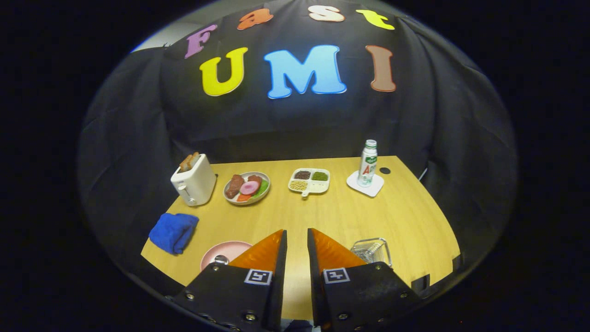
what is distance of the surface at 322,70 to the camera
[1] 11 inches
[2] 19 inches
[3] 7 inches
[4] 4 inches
2
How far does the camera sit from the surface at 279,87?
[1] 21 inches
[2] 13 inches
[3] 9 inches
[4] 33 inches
1
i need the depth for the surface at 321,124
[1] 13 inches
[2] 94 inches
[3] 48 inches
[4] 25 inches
4
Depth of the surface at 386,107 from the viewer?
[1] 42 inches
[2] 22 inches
2
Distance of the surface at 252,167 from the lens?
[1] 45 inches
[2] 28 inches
2
